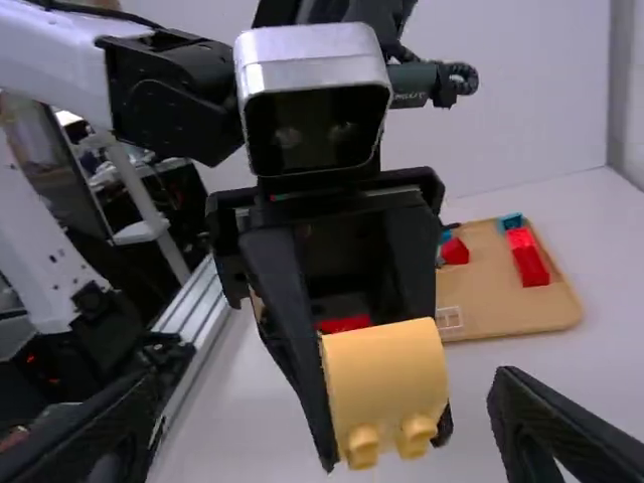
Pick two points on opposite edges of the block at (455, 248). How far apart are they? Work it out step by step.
Real size: about 4.0 cm
Endpoints: (455, 237), (455, 264)
Apparent size = 264 - 237 = 27 px
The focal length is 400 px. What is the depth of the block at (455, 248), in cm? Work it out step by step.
Distance = focal length * real size / apparent size = 400 * 4.0 / 27 = 59.3 cm
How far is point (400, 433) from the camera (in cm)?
10.9
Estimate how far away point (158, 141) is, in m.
0.22
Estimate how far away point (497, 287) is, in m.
0.53
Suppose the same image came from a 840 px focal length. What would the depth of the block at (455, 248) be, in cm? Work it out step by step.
Distance = focal length * real size / apparent size = 840 * 4.0 / 27 = 124.4 cm
